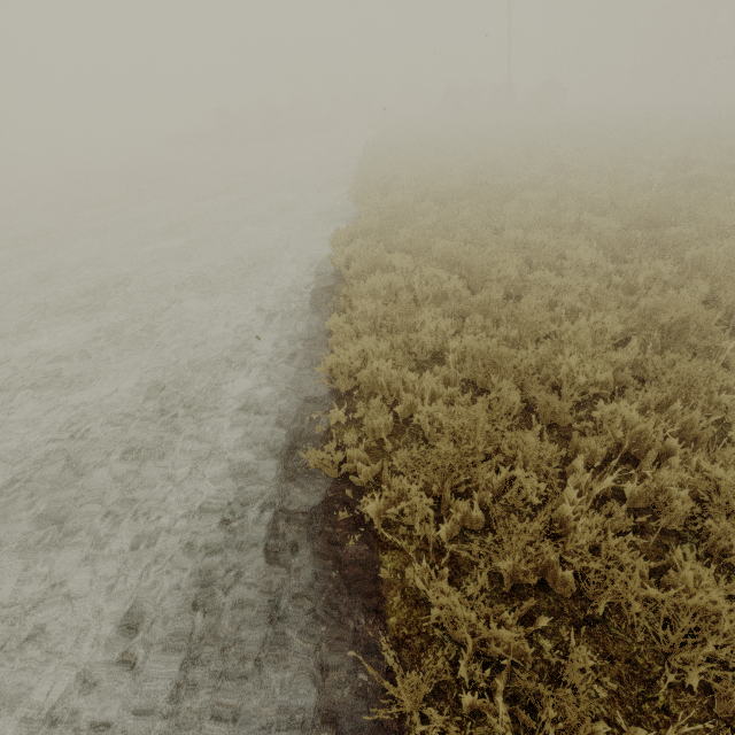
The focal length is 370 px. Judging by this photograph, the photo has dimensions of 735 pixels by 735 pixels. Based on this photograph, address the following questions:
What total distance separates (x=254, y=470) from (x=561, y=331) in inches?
181

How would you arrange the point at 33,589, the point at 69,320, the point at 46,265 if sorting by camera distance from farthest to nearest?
the point at 46,265 → the point at 69,320 → the point at 33,589

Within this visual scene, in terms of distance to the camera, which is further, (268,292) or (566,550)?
(268,292)

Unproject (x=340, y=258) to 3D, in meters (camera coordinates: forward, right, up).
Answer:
(7.71, -0.57, 2.28)

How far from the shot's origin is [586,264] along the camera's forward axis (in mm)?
6441

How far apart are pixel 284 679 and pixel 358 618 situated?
616 millimetres

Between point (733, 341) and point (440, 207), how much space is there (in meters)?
7.89

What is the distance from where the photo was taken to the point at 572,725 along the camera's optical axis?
6.25ft

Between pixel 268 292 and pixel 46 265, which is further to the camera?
pixel 46 265

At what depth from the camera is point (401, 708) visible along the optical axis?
2.16 metres

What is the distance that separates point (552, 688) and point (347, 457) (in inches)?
89.8

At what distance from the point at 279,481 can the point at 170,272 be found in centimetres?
726

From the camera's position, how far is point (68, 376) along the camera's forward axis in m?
5.68

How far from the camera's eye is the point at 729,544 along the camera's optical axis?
9.06ft

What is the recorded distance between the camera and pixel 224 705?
2.46 metres

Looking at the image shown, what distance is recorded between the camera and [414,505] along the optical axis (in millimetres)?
3148

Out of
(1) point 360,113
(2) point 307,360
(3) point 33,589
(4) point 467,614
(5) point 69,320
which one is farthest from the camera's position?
(1) point 360,113

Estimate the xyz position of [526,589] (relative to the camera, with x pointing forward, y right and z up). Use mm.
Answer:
(2789, 1207, -1687)

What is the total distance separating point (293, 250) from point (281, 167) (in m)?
14.8

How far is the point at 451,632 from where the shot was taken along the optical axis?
2496mm

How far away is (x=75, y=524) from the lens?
3.65 m

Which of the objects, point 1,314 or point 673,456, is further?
point 1,314

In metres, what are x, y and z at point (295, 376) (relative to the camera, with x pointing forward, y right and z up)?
(5.22, -1.02, -0.12)
